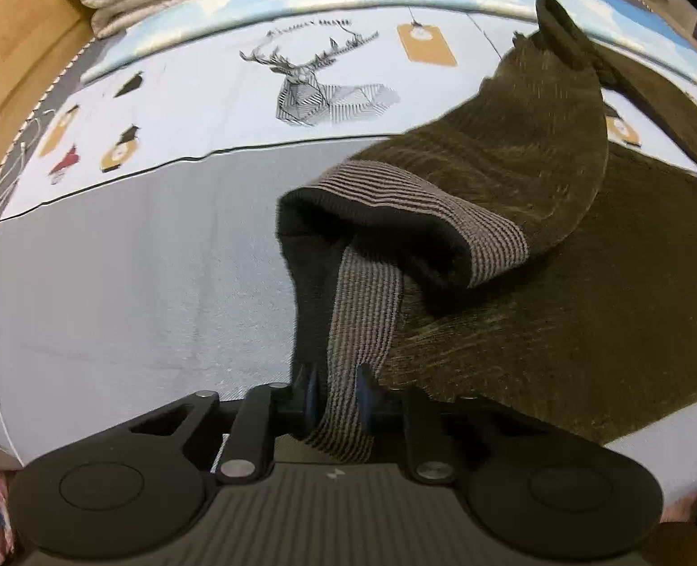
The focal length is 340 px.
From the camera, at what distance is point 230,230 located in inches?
10.14

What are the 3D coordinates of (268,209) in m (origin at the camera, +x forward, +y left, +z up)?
(0.262, 0.064, 0.060)

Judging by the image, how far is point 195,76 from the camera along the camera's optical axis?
0.366 meters

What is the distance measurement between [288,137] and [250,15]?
0.356 m

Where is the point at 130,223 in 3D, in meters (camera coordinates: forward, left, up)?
(0.274, 0.212, 0.060)

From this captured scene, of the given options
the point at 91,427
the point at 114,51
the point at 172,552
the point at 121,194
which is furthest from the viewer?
the point at 114,51

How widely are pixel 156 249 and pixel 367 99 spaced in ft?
0.823

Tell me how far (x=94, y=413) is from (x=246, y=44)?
49.8 centimetres

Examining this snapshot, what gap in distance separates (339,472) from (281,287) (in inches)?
7.23

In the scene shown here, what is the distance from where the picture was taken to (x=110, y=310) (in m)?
0.241

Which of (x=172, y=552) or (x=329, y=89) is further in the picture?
(x=329, y=89)

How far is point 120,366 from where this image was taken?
22.0 cm

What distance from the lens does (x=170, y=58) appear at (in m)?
0.407

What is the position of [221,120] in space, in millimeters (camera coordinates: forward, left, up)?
(316, 136, 178)

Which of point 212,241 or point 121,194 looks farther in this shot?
point 121,194

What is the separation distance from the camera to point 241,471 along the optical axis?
0.190 feet

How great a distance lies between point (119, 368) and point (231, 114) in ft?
0.914

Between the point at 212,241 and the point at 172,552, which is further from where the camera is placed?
the point at 212,241

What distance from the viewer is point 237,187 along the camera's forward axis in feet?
0.901

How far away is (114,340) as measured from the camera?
230 millimetres

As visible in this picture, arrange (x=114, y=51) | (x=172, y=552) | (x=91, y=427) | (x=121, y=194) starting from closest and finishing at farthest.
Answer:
(x=172, y=552)
(x=91, y=427)
(x=121, y=194)
(x=114, y=51)

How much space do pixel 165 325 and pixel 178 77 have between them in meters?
0.373

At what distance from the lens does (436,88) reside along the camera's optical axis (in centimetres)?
31.1
